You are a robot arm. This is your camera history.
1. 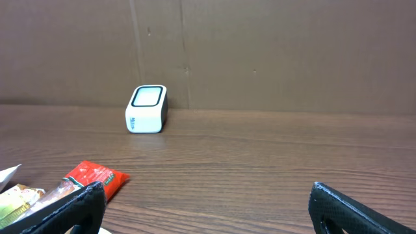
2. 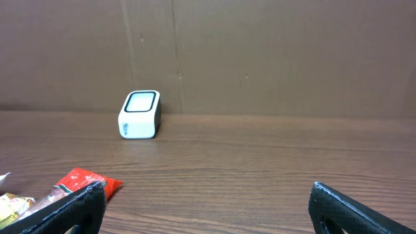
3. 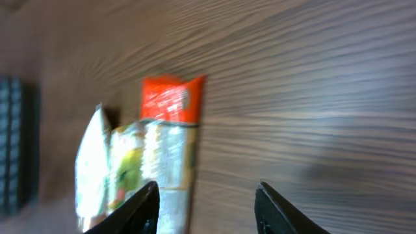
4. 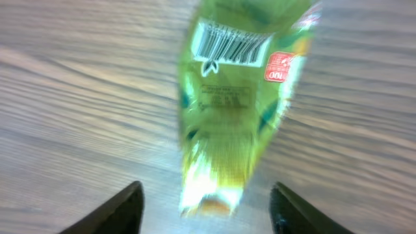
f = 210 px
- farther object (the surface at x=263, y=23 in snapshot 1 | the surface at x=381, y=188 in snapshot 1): The surface at x=263, y=23 in snapshot 1
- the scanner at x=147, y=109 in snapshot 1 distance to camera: 52.3 cm
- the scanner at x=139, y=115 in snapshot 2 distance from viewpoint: 52.2 cm
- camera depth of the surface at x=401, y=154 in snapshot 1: 41.6 cm
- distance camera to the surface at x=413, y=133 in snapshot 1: 48.4 cm
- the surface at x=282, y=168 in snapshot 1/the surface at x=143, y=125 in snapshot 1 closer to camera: The surface at x=282, y=168 in snapshot 1
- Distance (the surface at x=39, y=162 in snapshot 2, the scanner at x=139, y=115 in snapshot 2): 23.4 cm
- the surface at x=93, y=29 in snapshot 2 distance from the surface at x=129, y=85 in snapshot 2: 18.7 cm
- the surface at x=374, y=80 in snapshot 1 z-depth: 54.5 cm
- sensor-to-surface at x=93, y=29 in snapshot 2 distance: 61.6 cm
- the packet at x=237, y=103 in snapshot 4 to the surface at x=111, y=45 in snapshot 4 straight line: 10.1 cm
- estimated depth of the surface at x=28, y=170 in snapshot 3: 52.7 cm
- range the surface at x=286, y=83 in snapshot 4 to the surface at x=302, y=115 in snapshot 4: 4.5 cm
